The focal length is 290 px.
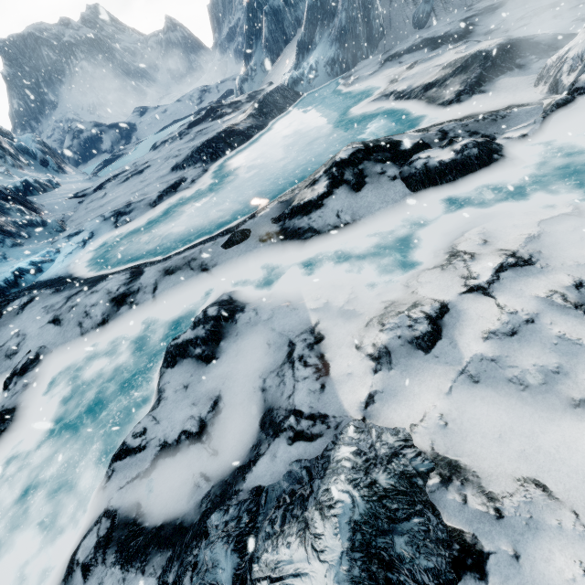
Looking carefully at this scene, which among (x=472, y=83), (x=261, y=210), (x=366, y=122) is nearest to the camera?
(x=261, y=210)

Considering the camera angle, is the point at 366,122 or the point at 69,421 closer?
the point at 69,421

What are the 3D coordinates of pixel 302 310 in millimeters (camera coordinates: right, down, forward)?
(166, 308, 5062)

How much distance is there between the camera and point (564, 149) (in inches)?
233

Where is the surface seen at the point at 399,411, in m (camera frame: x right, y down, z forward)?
(1.20, 1.34, 3.28)

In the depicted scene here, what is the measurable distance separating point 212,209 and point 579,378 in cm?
1133

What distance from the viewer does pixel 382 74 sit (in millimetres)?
16125

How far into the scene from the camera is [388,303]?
175 inches

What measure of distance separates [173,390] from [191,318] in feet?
7.08

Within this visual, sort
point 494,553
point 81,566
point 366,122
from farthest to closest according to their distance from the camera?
point 366,122, point 81,566, point 494,553

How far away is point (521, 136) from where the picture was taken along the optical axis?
6395mm

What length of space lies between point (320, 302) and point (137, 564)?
3921mm

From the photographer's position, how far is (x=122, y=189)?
64.7 ft

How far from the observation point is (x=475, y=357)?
3336 millimetres

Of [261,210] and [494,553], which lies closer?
[494,553]

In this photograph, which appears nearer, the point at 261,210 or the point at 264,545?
the point at 264,545

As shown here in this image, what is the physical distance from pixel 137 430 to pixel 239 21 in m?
102

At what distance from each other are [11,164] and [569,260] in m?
37.7

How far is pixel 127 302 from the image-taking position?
298 inches

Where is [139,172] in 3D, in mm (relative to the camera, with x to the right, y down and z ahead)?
(-11426, -8970, 21828)

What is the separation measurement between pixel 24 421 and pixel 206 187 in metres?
10.6

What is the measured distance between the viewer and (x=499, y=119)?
23.4 ft

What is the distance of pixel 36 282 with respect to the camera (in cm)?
1164
